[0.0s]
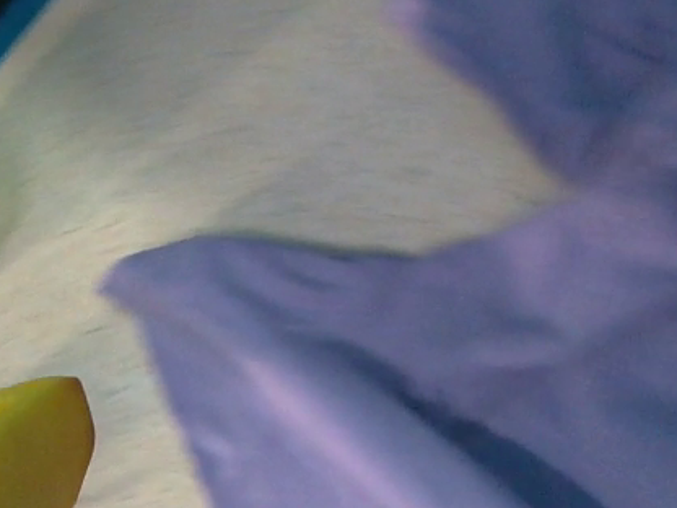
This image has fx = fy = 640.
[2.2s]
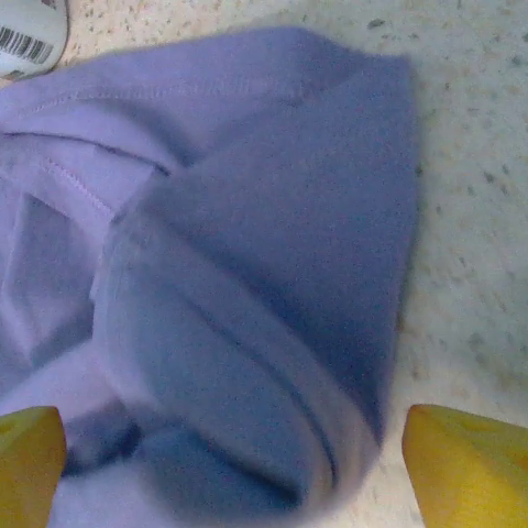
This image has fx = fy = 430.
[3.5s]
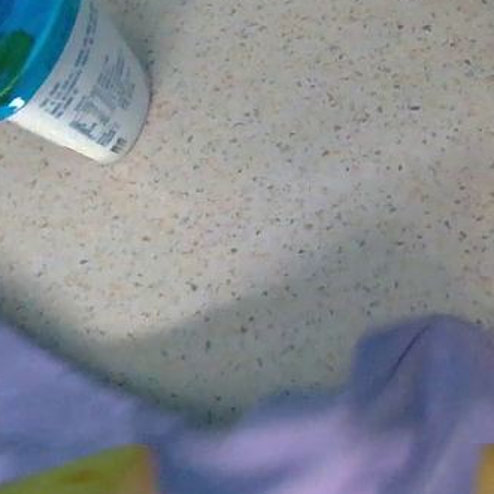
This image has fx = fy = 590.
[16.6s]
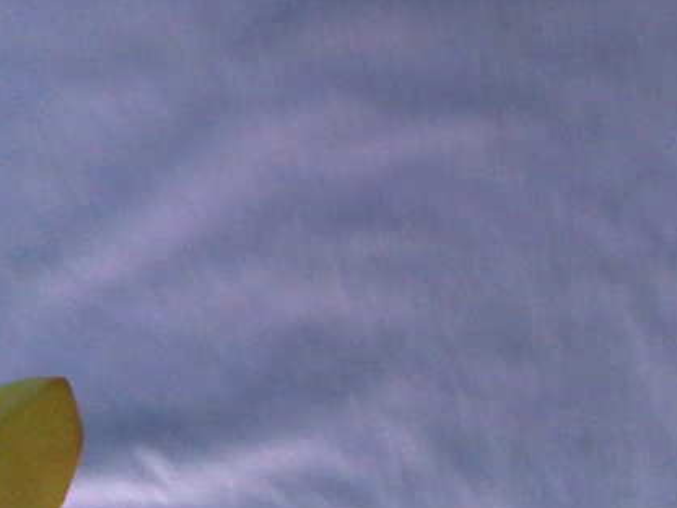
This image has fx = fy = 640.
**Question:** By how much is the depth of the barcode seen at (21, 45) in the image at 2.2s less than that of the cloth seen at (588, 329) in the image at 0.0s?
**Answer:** 9.5 cm.

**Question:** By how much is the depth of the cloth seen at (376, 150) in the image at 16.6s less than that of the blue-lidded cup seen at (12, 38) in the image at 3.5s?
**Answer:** 5.4 cm.

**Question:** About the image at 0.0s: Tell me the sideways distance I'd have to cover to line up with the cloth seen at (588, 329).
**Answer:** Right 9.3 cm.

